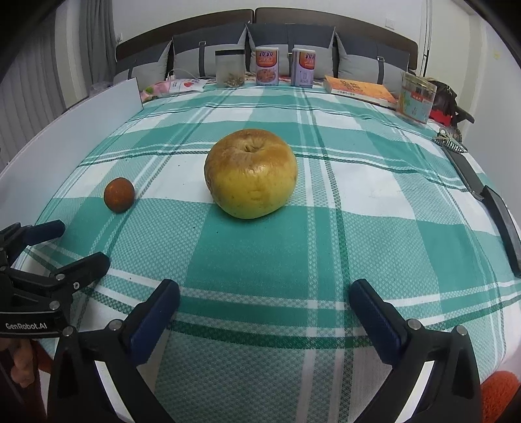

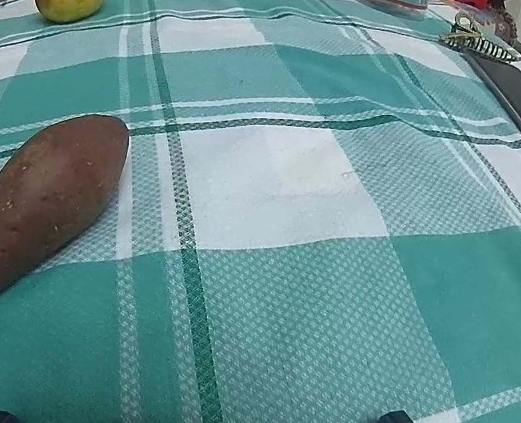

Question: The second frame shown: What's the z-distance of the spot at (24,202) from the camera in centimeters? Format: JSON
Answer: {"estimate_cm": 11}

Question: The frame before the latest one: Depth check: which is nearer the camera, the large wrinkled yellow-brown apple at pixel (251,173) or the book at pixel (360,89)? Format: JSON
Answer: {"estimate": "large wrinkled yellow-brown apple"}

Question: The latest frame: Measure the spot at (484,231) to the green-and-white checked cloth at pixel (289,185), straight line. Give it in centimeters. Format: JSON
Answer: {"estimate_cm": 9}

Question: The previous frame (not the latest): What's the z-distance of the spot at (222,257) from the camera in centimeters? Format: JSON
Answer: {"estimate_cm": 12}

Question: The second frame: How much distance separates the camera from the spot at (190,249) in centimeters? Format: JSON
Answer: {"estimate_cm": 14}

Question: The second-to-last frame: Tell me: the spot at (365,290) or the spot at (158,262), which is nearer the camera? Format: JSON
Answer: {"estimate": "spot at (365,290)"}

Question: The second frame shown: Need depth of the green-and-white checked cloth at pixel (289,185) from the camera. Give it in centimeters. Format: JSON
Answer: {"estimate_cm": 17}

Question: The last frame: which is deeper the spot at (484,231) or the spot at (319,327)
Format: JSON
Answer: {"estimate": "spot at (484,231)"}

